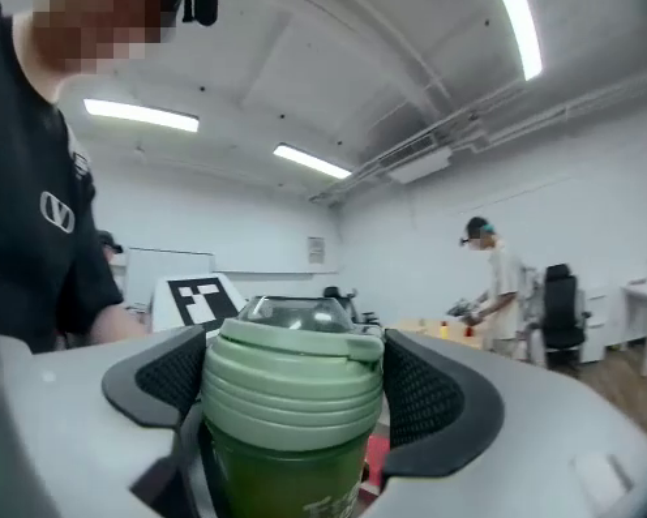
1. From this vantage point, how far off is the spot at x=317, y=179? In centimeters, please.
About 396.9 cm.
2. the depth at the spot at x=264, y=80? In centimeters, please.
About 166.4 cm.
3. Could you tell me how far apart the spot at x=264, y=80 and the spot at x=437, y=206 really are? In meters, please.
About 3.154 m.
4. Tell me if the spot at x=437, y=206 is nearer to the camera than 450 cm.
Yes.
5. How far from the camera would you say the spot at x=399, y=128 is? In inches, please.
About 105.2 in.
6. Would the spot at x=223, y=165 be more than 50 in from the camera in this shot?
Yes.
